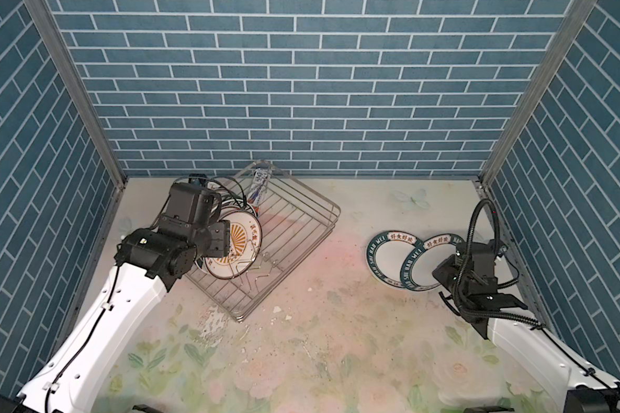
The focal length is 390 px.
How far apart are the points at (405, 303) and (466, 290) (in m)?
0.276
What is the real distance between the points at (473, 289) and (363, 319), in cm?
32.0
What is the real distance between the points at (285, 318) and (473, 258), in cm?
45.9
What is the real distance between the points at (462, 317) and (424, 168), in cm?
68.6
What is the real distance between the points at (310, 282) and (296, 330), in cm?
13.7
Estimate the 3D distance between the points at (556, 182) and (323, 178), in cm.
63.0
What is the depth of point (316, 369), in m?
0.860
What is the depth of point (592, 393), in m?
0.434
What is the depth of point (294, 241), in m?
1.052
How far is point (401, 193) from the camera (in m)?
1.212
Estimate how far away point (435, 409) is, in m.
0.811
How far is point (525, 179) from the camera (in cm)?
108.1
